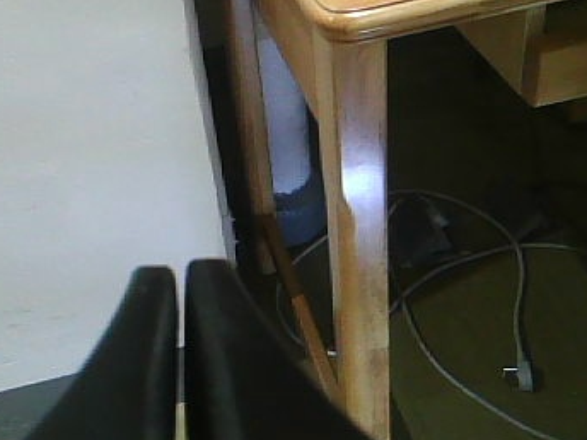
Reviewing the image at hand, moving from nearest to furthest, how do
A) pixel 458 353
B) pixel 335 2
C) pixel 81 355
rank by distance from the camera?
pixel 335 2 → pixel 81 355 → pixel 458 353

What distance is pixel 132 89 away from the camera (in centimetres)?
86.1

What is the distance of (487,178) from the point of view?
155.0 centimetres

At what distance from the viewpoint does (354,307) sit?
0.753 m

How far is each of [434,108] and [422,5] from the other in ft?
3.878

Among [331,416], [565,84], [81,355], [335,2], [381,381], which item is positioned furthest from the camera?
[81,355]

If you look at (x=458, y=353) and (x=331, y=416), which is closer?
(x=331, y=416)

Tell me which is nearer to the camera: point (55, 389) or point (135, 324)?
point (135, 324)

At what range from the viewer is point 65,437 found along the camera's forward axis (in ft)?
0.252

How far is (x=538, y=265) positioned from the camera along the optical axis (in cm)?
140.1

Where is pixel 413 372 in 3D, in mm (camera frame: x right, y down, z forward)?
(164, 210, 1267)

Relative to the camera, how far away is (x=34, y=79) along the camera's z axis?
0.819 m

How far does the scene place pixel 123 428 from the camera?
79mm

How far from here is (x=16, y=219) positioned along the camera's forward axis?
926 mm

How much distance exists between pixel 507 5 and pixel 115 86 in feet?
1.435

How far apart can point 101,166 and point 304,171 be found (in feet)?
1.700

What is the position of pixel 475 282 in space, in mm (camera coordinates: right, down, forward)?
(274, 91, 1383)

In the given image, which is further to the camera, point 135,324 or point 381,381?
point 381,381

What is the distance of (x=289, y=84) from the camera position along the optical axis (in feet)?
4.048

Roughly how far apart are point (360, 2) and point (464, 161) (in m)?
1.079

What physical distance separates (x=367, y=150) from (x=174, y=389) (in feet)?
1.813

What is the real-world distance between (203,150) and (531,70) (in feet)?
1.378

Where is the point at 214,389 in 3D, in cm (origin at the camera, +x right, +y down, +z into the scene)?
(-0.8, 1.7, 9.0)
